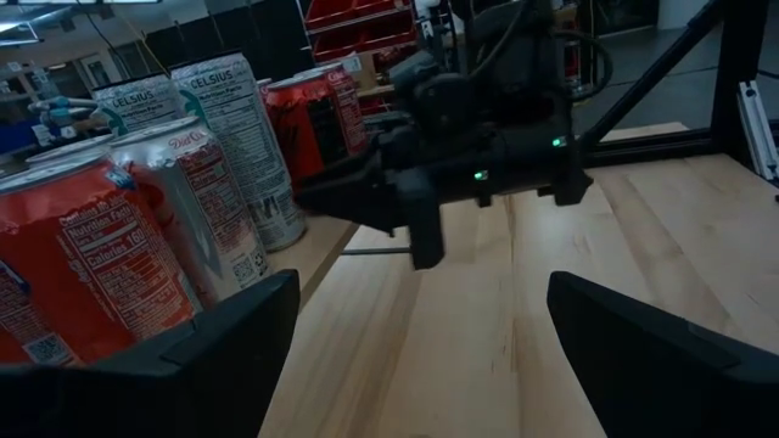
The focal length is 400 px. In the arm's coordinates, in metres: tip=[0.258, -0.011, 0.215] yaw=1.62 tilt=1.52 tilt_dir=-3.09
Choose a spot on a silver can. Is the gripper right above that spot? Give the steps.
Silver can: pixel (139, 105)
Going straight down, the gripper lands: below the picture
Error right in the picture ≈ -0.195 m
Error up in the picture ≈ 0.217 m
Picture right, in the arm's axes = (cos(yaw), sin(yaw)) = (cos(1.62), sin(1.62)) = (-0.049, 0.999)
Picture up, in the arm's axes = (-sin(yaw), cos(yaw)) = (-0.999, -0.049)
Move = error right × picture right + error up × picture up = -0.195 × (-0.049, 0.999) + 0.217 × (-0.999, -0.049) = (-0.207, -0.205) m
Target = tip + move = (0.258, -0.011) + (-0.207, -0.205) = (0.051, -0.216) m
Length of the move = √((-0.207)² + (-0.205)²) = 0.291 m
Lined up (within 0.02 m)? 0.291 ≥ 0.02, so no
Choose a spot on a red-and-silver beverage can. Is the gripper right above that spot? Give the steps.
Red-and-silver beverage can: pixel (172, 156)
Going straight down, the gripper lands: below the picture
Error right in the picture ≈ -0.134 m
Error up in the picture ≈ 0.131 m
Picture right, in the arm's axes = (cos(yaw), sin(yaw)) = (cos(1.62), sin(1.62)) = (-0.049, 0.999)
Picture up, in the arm's axes = (-sin(yaw), cos(yaw)) = (-0.999, -0.049)
Move = error right × picture right + error up × picture up = -0.134 × (-0.049, 0.999) + 0.131 × (-0.999, -0.049) = (-0.124, -0.140) m
Target = tip + move = (0.258, -0.011) + (-0.124, -0.140) = (0.134, -0.151) m
Length of the move = √((-0.124)² + (-0.140)²) = 0.187 m
Lined up (within 0.02 m)? 0.187 ≥ 0.02, so no
